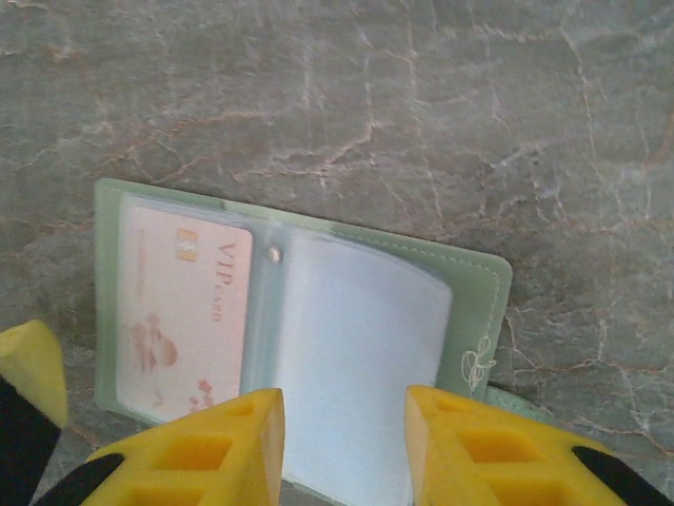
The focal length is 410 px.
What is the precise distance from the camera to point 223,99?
0.150 meters

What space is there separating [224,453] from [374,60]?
0.115 metres

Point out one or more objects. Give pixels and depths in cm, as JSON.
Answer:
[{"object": "card holder", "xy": [474, 317], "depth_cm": 12.8}]

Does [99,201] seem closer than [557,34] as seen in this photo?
No

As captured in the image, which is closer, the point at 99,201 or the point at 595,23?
the point at 595,23

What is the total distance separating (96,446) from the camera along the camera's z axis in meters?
0.205

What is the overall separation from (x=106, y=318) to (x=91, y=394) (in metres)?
0.054

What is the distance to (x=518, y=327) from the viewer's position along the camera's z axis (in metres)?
0.125

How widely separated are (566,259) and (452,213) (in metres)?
0.035

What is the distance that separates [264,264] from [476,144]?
8.1cm

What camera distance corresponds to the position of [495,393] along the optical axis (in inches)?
5.11

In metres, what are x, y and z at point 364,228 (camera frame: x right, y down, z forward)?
(0.008, -0.007, 0.137)

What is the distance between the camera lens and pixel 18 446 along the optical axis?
128 millimetres

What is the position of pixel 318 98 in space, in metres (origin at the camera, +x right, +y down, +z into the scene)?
(-0.008, -0.050, 0.137)

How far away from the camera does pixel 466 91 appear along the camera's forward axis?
0.120 meters

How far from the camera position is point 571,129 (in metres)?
0.112

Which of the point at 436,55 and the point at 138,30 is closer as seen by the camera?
the point at 436,55

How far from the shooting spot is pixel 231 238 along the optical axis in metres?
0.148
